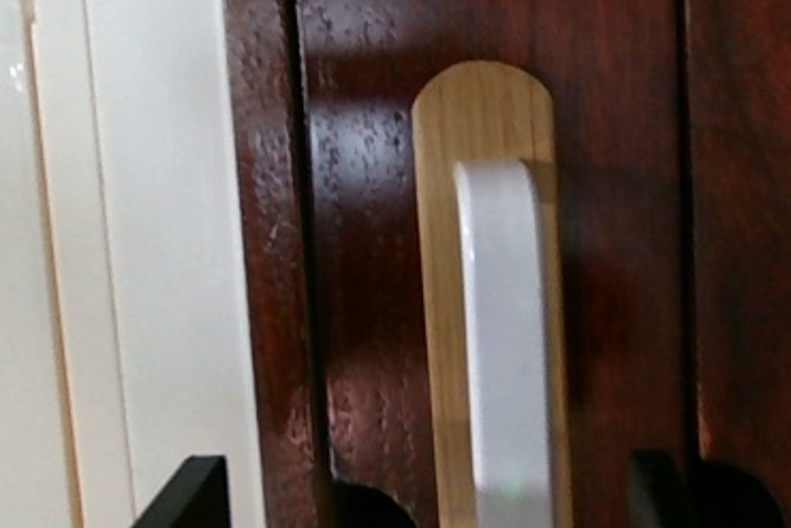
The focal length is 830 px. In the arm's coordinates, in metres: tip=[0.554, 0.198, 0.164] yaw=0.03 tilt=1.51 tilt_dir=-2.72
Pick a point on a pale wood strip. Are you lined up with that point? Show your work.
Pale wood strip: pixel (482, 110)
Where the gripper would land if lowered straight down: (559, 428)
Gap right in the picture ≈ -0.038 m
Gap up in the picture ≈ 0.052 m
Picture right, in the arm's axes = (cos(yaw), sin(yaw)) = (cos(0.03), sin(0.03)) = (1.000, 0.030)
Picture up, in the arm's axes = (-sin(yaw), cos(yaw)) = (-0.030, 1.000)
Move = gap right × picture right + gap up × picture up = -0.038 × (1.000, 0.030) + 0.052 × (-0.030, 1.000) = (-0.040, 0.051) m
Target = tip + move = (0.554, 0.198) + (-0.040, 0.051) = (0.514, 0.249) m
Distance to move = √((-0.040)² + 0.051²) = 0.065 m
Lined up (within 0.02 m)? 0.065 ≥ 0.02, so no
